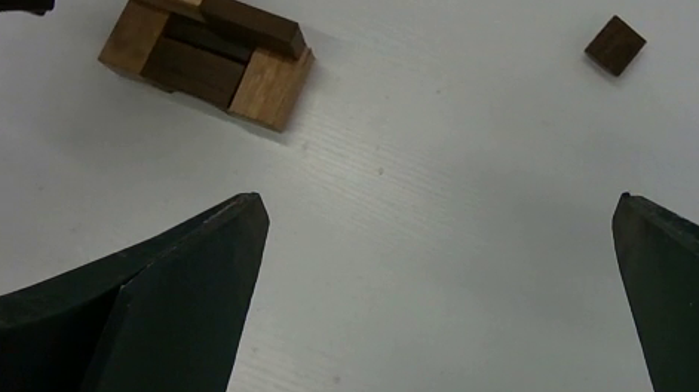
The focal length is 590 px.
> Is it wrong to say that the tower sits right of the small loose dark block at (616,46) from the camera's point of view?
Yes
> If I stand where the camera is, which way do I move my hand to go from the small loose dark block at (616,46) to the tower, left or right?
Left
